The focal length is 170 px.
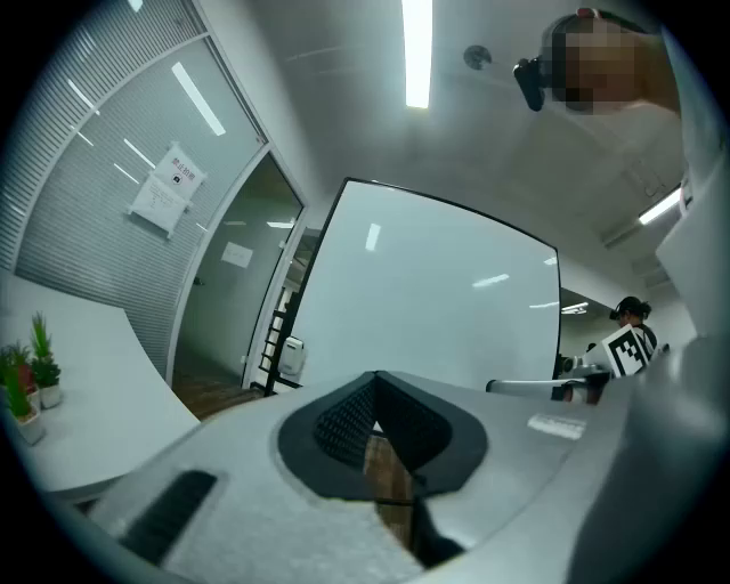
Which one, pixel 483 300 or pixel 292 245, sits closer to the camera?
pixel 483 300

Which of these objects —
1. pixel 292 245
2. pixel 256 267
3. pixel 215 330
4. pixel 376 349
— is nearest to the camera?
pixel 376 349

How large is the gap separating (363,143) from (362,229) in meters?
1.968

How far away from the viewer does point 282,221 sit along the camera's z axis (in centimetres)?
175.6

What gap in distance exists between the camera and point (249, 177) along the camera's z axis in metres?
1.145

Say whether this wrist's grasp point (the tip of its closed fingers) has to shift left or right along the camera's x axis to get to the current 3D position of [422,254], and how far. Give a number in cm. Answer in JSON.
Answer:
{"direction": "right", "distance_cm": 19.7}

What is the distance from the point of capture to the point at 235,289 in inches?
54.25

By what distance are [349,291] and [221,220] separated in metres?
1.285

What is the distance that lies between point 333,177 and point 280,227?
1.140m

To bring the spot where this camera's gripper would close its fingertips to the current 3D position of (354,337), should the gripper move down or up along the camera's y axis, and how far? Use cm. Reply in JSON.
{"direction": "down", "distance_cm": 10.4}

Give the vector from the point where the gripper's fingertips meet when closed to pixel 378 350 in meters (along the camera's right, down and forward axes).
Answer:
(0.026, 0.149, 0.442)

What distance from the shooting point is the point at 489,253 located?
62.6 centimetres

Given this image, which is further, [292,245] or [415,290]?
[292,245]

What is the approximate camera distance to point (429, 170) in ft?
6.152

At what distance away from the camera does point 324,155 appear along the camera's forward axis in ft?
6.504

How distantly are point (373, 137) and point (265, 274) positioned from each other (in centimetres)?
207.0

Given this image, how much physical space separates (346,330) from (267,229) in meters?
1.590

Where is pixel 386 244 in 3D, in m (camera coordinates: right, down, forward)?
(0.068, -0.170, 0.632)

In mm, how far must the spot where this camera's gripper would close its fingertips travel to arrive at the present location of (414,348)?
487

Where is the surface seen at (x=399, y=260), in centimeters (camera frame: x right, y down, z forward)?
(11.6, -10.8, 61.8)

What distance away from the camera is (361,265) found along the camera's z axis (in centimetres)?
61.5

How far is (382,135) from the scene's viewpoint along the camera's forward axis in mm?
1649

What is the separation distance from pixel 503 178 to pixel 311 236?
2.713m

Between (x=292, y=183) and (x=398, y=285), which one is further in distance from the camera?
(x=292, y=183)

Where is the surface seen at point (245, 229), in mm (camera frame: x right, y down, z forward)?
(-1102, -544, 1320)

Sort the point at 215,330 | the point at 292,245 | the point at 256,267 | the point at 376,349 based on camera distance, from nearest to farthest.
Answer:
the point at 376,349, the point at 215,330, the point at 256,267, the point at 292,245

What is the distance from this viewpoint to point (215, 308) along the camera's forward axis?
3.883 feet
